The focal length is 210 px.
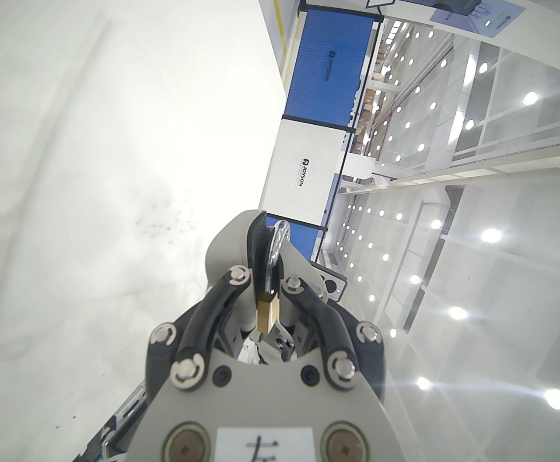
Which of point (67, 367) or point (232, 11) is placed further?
point (232, 11)

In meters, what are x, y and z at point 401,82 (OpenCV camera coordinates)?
(5.896, -6.763, 9.093)

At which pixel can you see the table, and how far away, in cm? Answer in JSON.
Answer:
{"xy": [109, 131], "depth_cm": 14.5}

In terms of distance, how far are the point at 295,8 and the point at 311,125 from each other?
1.328 m

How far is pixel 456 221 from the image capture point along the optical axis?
650.9 cm

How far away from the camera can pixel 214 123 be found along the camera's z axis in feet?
0.911

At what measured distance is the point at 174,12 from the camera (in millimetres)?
159

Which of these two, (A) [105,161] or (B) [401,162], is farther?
(B) [401,162]

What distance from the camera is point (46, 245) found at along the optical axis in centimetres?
12.8

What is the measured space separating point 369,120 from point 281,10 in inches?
435.23

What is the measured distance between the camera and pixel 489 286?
201.91 inches

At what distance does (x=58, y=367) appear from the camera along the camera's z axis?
6.30 inches

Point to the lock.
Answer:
[267, 314]

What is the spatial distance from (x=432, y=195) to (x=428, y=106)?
359.8cm

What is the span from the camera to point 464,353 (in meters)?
5.348

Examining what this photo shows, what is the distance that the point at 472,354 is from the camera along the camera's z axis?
16.774 feet

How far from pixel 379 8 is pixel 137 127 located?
137.74 inches

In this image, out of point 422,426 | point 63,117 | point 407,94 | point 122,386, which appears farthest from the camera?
point 407,94

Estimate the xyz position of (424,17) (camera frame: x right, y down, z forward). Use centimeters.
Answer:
(165.4, -231.1, 200.6)
